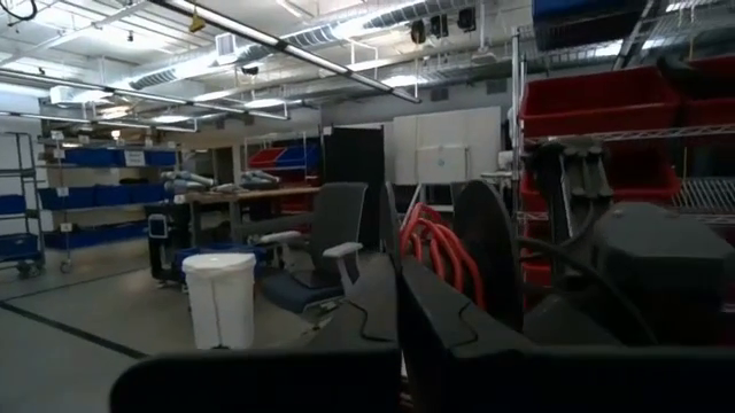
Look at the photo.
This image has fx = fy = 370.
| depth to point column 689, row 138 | 137 centimetres. |
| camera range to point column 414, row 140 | 470 centimetres. |
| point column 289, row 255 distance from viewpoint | 249 centimetres. |
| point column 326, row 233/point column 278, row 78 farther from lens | Point column 278, row 78. |
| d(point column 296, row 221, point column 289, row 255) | 97 centimetres. |
